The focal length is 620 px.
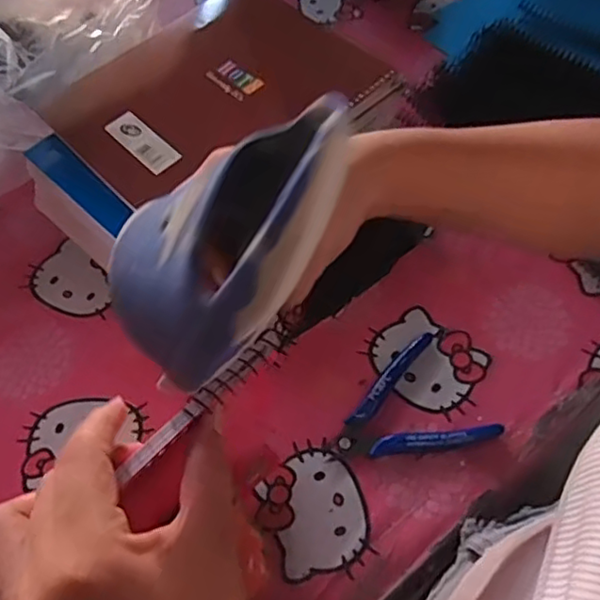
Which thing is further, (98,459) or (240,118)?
(240,118)

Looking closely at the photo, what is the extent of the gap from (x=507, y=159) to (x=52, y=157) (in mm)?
371

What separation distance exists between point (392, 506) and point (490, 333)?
159 mm

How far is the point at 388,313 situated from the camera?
0.511 metres

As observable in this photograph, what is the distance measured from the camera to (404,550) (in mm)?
426

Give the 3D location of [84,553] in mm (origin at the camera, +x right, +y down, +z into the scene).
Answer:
(-68, 79, 193)

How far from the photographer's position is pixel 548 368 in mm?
493

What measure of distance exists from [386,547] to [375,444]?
0.223 ft

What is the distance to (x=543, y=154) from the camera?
0.328 meters

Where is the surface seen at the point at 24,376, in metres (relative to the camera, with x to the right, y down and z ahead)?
(-0.219, 0.061, 0.483)

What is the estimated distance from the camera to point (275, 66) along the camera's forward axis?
1.761 feet

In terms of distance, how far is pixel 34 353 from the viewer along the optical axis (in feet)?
1.612

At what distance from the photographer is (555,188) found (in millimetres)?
333

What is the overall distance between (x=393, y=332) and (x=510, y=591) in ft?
0.750

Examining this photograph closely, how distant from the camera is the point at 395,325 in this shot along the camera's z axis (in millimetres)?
508

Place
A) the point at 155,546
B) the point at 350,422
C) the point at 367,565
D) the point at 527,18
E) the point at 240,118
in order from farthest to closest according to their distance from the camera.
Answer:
the point at 527,18, the point at 240,118, the point at 350,422, the point at 367,565, the point at 155,546

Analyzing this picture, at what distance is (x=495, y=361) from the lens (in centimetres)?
49.6

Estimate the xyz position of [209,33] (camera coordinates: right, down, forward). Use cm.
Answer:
(-8.1, -23.9, 54.7)

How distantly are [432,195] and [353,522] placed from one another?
234mm

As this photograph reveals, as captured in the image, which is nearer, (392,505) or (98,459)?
(98,459)

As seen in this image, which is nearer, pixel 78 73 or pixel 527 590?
pixel 527 590

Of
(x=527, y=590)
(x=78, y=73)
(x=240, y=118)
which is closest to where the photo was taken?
(x=527, y=590)

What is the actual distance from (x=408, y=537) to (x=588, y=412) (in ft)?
0.530
